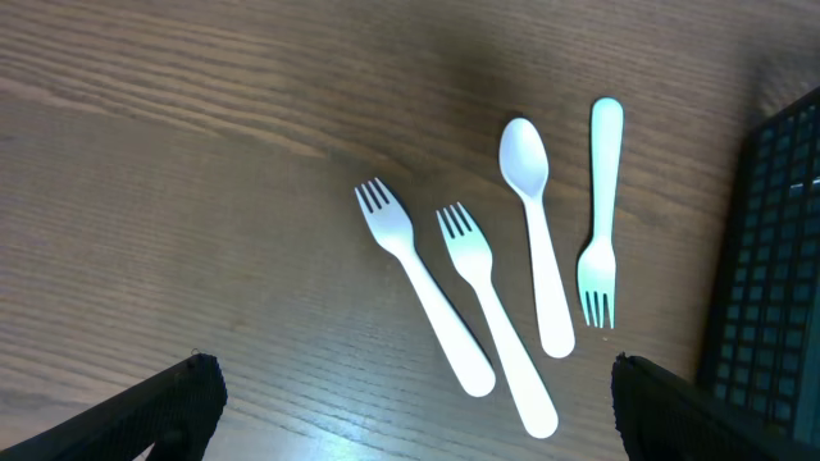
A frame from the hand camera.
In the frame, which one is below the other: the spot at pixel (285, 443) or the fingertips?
The spot at pixel (285, 443) appears below the fingertips in the frame.
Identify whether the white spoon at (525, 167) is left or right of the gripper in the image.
The white spoon at (525, 167)? right.
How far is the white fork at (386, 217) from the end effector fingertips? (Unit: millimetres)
It's 190 millimetres.
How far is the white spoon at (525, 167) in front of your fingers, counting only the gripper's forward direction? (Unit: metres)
0.205 metres along the approach axis.
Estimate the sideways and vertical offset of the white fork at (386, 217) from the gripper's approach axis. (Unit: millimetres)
The gripper should go 17 millimetres to the left and 42 millimetres down.
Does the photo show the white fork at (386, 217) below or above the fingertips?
In the photo, the white fork at (386, 217) is above the fingertips.
